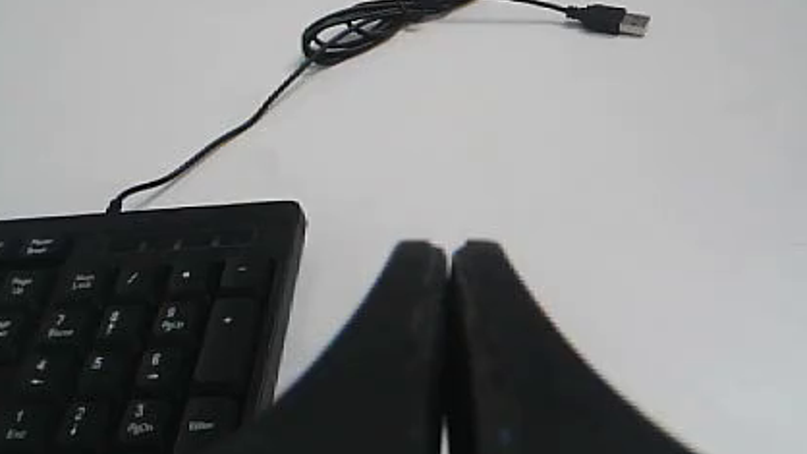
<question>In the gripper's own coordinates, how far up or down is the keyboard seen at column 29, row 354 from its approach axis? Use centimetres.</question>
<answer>down 11.8 centimetres</answer>
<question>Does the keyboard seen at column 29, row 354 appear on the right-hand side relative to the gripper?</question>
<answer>no</answer>
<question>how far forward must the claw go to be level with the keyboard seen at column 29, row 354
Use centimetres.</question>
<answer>16.7 centimetres</answer>
